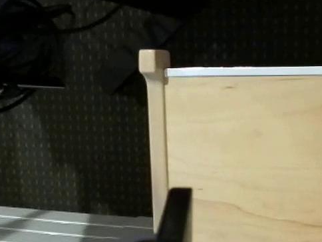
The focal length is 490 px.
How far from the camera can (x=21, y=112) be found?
4.841 ft

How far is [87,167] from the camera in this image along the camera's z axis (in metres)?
1.39

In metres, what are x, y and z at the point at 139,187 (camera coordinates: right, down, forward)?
(-0.056, 0.178, 1.329)

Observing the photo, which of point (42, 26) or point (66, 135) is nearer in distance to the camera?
point (42, 26)

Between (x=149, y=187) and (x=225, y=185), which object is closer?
(x=225, y=185)

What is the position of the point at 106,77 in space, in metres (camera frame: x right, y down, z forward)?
(-0.137, -0.112, 1.328)

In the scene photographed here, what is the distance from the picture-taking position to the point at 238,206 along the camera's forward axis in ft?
1.66

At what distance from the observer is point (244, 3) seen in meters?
1.16

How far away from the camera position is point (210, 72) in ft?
1.66

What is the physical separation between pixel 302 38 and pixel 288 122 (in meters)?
0.70

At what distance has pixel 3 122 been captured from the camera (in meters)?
1.50

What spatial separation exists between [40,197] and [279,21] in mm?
838

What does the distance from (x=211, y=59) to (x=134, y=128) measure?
0.925 ft

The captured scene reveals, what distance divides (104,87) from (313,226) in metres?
0.93

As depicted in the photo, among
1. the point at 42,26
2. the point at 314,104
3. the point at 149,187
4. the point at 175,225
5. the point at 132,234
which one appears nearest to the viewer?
the point at 175,225

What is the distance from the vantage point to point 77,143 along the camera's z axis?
140.4cm

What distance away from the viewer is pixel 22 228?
1.13m
